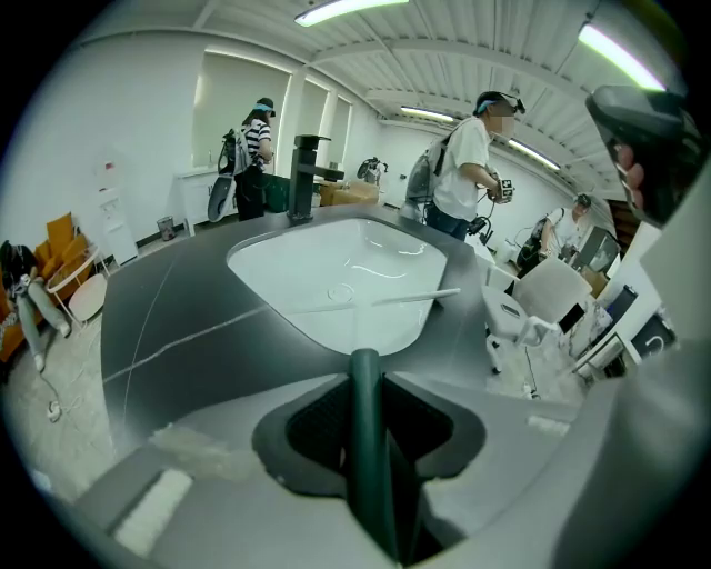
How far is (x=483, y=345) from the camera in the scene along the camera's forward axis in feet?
0.610

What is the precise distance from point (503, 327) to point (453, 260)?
736mm

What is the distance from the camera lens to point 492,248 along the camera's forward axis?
12.385 feet

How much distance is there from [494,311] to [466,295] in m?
0.849

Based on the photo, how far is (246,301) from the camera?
0.168 m

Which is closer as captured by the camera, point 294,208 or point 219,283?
point 219,283

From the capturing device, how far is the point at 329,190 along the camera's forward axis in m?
2.868

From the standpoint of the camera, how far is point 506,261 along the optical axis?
3.440 m

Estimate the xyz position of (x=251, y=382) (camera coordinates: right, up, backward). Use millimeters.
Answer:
(-84, -74, -108)

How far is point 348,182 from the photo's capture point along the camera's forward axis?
9.141 ft

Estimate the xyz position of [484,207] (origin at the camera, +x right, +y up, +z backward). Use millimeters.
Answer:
(3040, 1971, -3284)

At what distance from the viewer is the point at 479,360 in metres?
0.165

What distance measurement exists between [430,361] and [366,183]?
3.350m

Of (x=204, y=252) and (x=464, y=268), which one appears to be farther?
(x=464, y=268)

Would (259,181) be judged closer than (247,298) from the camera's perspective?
No

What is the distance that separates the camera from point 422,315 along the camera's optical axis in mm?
190

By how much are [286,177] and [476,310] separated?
3545 mm
